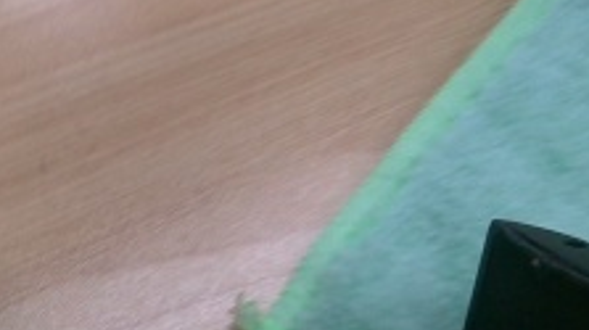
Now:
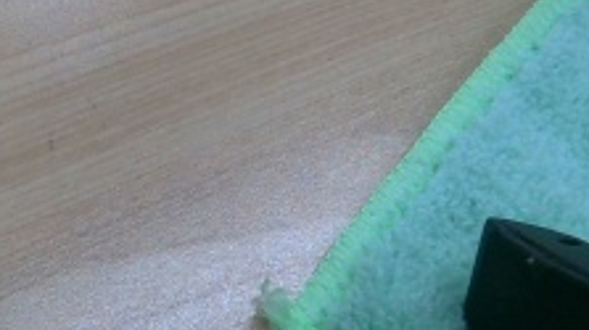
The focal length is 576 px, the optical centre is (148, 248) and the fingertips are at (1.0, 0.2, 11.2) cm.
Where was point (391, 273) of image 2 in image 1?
[360, 280]
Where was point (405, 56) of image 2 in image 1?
[374, 77]
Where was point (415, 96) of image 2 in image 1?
[383, 116]
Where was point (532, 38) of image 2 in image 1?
[493, 59]
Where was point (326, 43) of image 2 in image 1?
[301, 66]
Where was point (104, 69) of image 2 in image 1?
[93, 95]
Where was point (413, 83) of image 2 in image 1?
[381, 103]
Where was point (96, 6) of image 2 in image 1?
[85, 35]
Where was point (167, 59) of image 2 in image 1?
[152, 84]
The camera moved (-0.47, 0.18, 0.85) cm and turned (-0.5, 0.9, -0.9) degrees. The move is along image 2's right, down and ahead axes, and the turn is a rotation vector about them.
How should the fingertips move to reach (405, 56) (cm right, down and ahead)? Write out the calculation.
Same point in image 1: (374, 77)
Lens distortion: small
Without the rotation = (374, 77) rotated by (0.5, -0.9, 0.9) degrees = (367, 76)
Shift in x = 367 − 405 = -38 px
Pixels from centre = 367 − 148 = 219 px
Depth = (focal length × move right − pixels from centre × move ahead) ÷ shift = (576 × (-0.47) − 219 × 0.85) ÷ (-38) = (-270.72 − 186.15) ÷ (-38) = -456.87 ÷ (-38) = 12.0 cm
Right of the camera = (x − centre x) × depth ÷ focal length = (405 − 148) × 12.0 ÷ 576 = 5.4 cm
Down from the camera = (y − centre y) × depth ÷ focal length = (56 − 248) × 12.0 ÷ 576 = -4.0 cm
From the fingertips = (right, down, depth) − fingertips = (5.4, -4.0, 12.0) − (1.0, 0.2, 11.2) = (4.4, -4.2, 0.8) cm
Would the fingertips close on that exact spot? no
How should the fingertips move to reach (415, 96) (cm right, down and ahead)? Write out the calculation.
Same point in image 1: (383, 116)
Lens distortion: small
Without the rotation = (383, 116) rotated by (0.5, -0.9, 0.9) degrees = (375, 115)
Shift in x = 375 − 415 = -40 px
Pixels from centre = 375 − 148 = 227 px
Depth = (focal length × move right − pixels from centre × move ahead) ÷ shift = (576 × (-0.47) − 227 × 0.85) ÷ (-40) = (-270.72 − 192.95) ÷ (-40) = -463.67 ÷ (-40) = 11.6 cm
Right of the camera = (x − centre x) × depth ÷ focal length = (415 − 148) × 11.6 ÷ 576 = 5.4 cm
Down from the camera = (y − centre y) × depth ÷ focal length = (96 − 248) × 11.6 ÷ 576 = -3.1 cm
From the fingertips = (right, down, depth) − fingertips = (5.4, -3.1, 11.6) − (1.0, 0.2, 11.2) = (4.4, -3.3, 0.4) cm
Would the fingertips close on that exact spot? no
